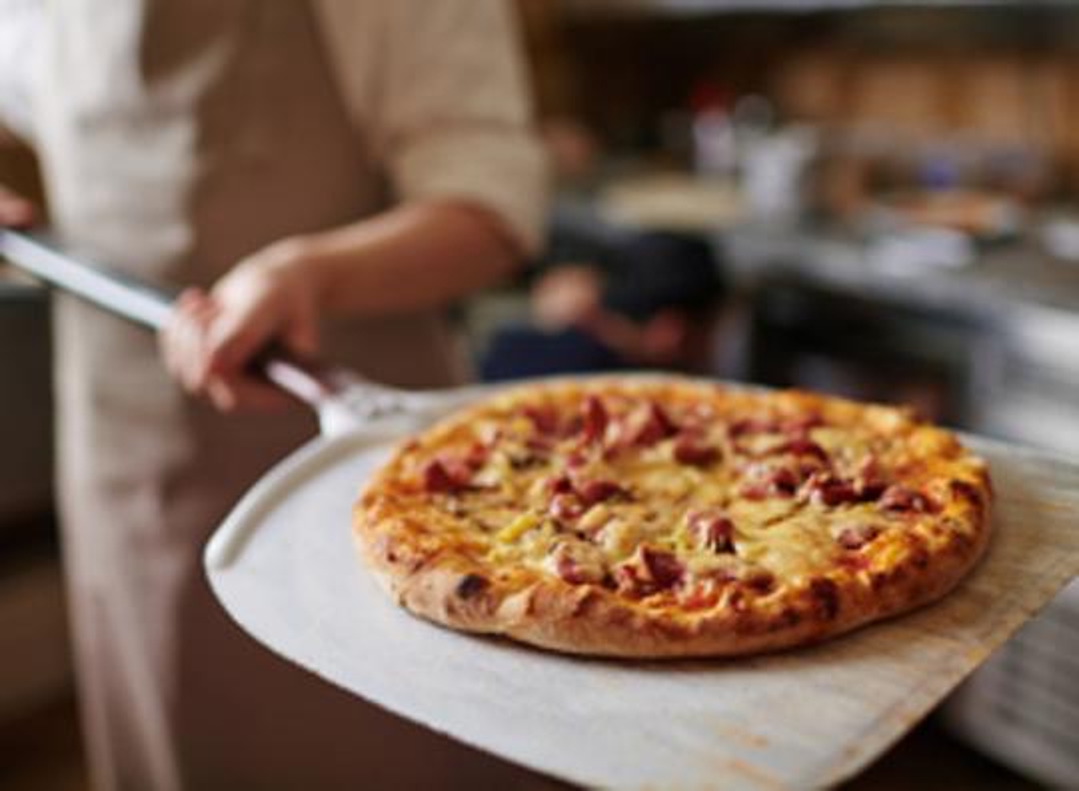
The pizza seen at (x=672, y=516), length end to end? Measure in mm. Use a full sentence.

The length of the pizza seen at (x=672, y=516) is about 310 millimeters.

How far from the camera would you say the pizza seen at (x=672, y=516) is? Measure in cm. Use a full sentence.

Along the camera's viewing axis, the pizza seen at (x=672, y=516) is 91.4 centimeters out.

